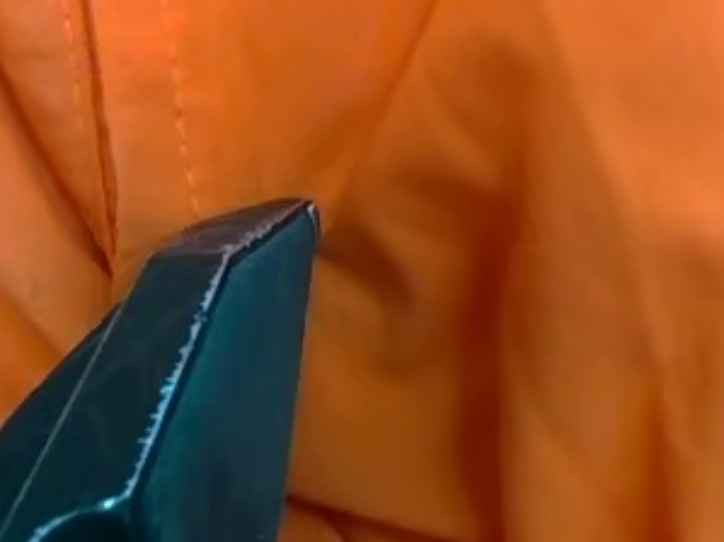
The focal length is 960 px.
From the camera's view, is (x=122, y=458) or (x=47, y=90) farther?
(x=47, y=90)

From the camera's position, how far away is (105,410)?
0.222 ft

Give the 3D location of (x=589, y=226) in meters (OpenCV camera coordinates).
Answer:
(0.021, -0.004, 0.086)

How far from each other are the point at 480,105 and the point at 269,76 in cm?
2.2

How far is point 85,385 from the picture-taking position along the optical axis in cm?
7.0

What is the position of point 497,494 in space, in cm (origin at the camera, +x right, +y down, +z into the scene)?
(1.5, 2.4, 10.2)

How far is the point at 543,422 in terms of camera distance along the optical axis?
9.3 centimetres

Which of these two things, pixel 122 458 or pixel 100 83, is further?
pixel 100 83

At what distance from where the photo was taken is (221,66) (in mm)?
95

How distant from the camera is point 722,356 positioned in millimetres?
86

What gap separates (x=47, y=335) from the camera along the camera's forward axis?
0.331 ft

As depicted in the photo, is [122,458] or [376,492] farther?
[376,492]

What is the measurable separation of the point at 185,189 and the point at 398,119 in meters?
0.022

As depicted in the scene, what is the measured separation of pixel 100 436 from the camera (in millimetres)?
66

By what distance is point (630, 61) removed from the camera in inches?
3.19

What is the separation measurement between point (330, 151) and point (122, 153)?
20 millimetres

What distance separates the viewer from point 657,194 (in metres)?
0.083

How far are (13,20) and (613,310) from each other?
0.061 meters

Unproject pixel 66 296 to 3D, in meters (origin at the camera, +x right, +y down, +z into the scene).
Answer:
(-0.029, 0.002, 0.101)
